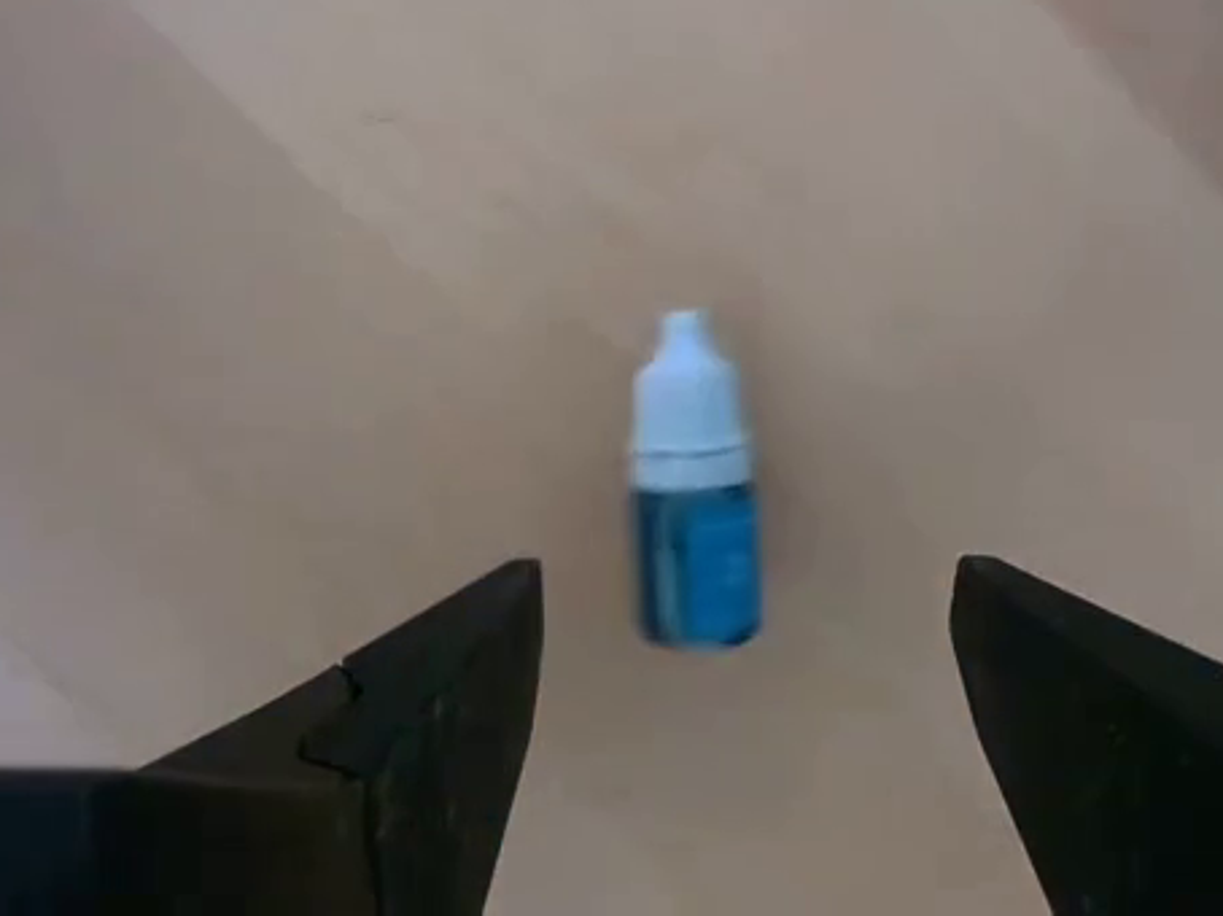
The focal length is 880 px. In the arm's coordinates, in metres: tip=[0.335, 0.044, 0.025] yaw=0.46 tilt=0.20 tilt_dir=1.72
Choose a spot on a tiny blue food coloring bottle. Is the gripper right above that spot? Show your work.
Tiny blue food coloring bottle: pixel (693, 529)
Spot straight below the gripper: (702, 548)
Offset right in the picture ≈ -0.001 m
Offset up in the picture ≈ 0.003 m
Picture right, in the arm's axes = (cos(yaw), sin(yaw)) = (cos(0.46), sin(0.46)) = (0.896, 0.444)
Picture up, in the arm's axes = (-sin(yaw), cos(yaw)) = (-0.444, 0.896)
Move = offset right × picture right + offset up × picture up = -0.001 × (0.896, 0.444) + 0.003 × (-0.444, 0.896) = (-0.002, 0.002) m
Goal = tip + move = (0.335, 0.044) + (-0.002, 0.002) = (0.333, 0.046) m
Length of the move = √((-0.002)² + 0.002²) = 0.003 m
Lined up (within 0.02 m)? 0.003 < 0.02, so yes
